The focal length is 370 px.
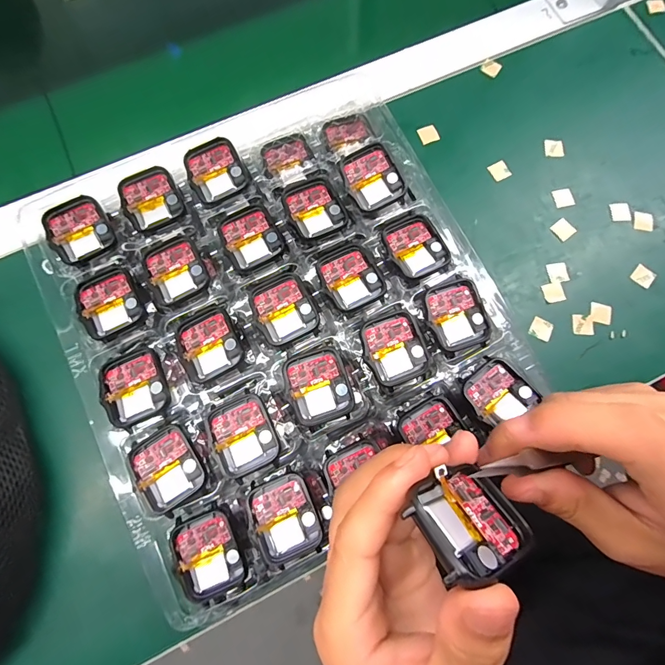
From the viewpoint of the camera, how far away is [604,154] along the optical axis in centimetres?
32.3

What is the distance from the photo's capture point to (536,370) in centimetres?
25.2

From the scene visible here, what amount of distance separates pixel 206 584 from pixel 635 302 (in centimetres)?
35.5

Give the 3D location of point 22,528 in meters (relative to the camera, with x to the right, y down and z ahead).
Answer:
(-0.189, 0.120, 0.231)

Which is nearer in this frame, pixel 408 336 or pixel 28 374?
pixel 408 336

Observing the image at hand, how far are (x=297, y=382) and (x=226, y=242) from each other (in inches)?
4.21

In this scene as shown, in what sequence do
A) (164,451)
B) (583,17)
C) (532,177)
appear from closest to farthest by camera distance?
(164,451), (532,177), (583,17)

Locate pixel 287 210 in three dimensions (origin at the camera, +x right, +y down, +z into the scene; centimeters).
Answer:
(-3.1, -8.4, 25.7)

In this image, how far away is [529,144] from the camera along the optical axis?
1.044ft

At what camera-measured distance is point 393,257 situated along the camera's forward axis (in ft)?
0.82

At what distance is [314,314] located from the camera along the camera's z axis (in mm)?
242

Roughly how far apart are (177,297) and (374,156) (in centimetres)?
16.4

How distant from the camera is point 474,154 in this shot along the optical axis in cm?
31.4

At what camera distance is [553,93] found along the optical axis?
326 mm

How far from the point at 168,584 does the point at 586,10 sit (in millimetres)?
570

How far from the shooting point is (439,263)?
25.3 centimetres

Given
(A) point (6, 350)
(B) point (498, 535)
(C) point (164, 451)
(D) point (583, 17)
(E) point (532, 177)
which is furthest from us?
(D) point (583, 17)

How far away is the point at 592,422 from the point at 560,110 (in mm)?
314

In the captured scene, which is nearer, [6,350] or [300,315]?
[300,315]

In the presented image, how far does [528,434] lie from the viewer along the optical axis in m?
0.14

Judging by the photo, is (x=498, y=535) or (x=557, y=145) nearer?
(x=498, y=535)

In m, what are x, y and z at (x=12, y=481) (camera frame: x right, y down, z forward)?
(-0.198, 0.092, 0.233)

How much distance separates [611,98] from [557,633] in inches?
17.94
